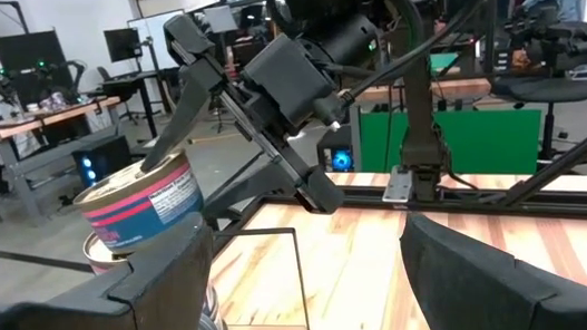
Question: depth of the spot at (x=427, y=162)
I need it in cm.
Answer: Depth: 70.7 centimeters.

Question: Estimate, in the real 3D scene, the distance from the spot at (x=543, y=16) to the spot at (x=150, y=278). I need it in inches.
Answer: Approximately 128.4 inches.

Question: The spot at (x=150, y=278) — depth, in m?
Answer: Looks like 0.065 meters.

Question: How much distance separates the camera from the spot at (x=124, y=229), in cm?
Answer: About 24.4 centimeters.

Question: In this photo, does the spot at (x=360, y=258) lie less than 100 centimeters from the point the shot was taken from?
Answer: Yes

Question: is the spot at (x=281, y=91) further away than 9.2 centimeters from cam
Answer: Yes

